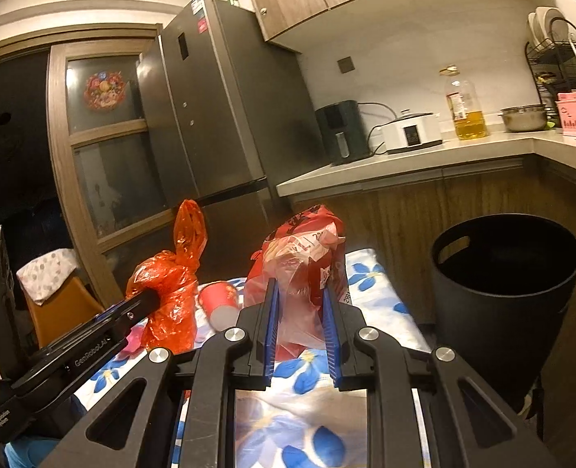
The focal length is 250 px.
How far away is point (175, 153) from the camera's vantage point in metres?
1.142

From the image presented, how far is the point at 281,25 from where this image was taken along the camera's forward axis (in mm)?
910

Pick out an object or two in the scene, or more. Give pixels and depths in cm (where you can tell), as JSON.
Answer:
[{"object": "orange-red bag", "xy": [167, 285], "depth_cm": 18.4}, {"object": "counter", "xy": [424, 158], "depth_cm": 68.3}, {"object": "black trash bin", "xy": [506, 285], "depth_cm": 30.8}, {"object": "orange chair", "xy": [57, 309]}]

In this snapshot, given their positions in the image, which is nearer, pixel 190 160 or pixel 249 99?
pixel 249 99

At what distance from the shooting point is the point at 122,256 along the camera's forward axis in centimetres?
116.0

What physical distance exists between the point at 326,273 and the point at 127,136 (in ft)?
5.216

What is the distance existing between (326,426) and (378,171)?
0.765 m

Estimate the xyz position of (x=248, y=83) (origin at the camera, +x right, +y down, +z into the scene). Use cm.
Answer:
(-17.5, -63.1, 92.1)

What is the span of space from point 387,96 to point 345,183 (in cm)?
67.6

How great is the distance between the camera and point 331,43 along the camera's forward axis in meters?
1.138

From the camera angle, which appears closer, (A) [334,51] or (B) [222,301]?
(B) [222,301]

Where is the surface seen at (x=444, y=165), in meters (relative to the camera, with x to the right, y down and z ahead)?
(0.494, -0.213, 0.663)

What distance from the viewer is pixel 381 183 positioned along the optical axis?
80.8 cm

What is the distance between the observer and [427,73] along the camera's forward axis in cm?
94.7

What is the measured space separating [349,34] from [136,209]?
158.6 centimetres

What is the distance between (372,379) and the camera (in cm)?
6.5

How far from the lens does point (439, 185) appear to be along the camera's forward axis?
2.284 feet

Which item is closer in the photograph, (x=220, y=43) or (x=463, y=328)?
(x=463, y=328)
